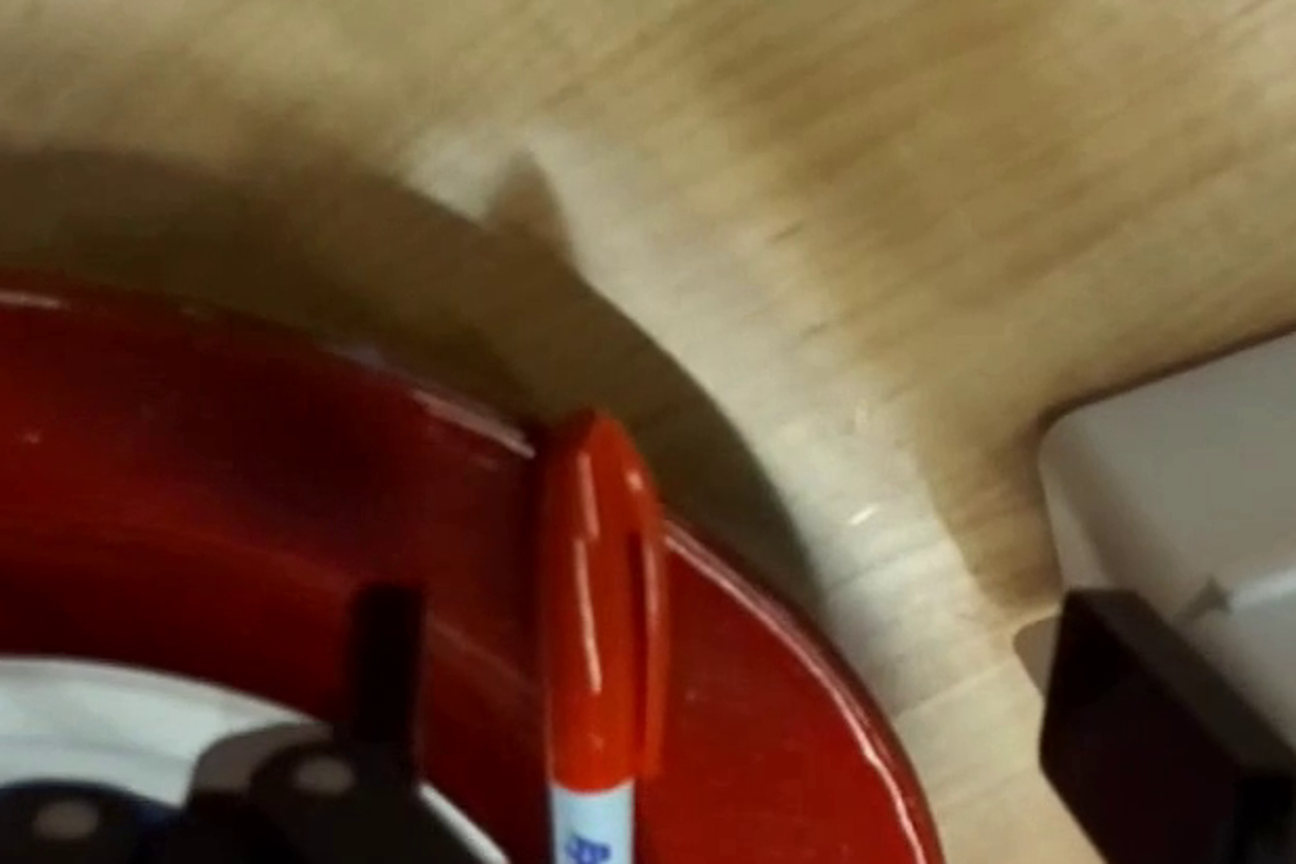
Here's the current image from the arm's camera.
The red cap at (x=605, y=607) — how wide is it in reality (inches)? Use a full sentence.
Answer:
The span of the red cap at (x=605, y=607) from edge to edge is 0.5 inches.
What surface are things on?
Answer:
They are on a light, wood-grained surface.
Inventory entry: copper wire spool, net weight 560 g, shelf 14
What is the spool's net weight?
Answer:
The spool's net weight is 560 g.
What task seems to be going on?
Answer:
The gripper seems to be picking up or placing a pen or marker at a round container.
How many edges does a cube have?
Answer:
A cube has 12 edges.
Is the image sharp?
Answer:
No, it's rather blurry.
